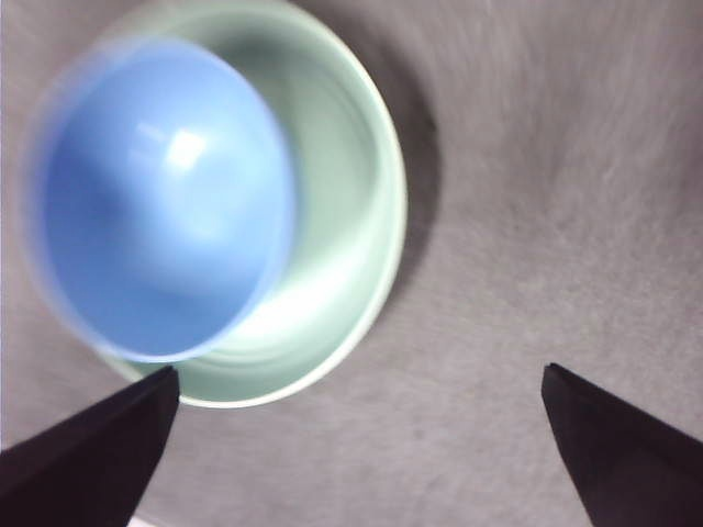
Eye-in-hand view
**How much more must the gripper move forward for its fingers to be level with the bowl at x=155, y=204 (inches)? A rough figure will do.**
Approx. 6 in

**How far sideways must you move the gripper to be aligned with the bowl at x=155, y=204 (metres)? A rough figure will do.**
Left 0.11 m

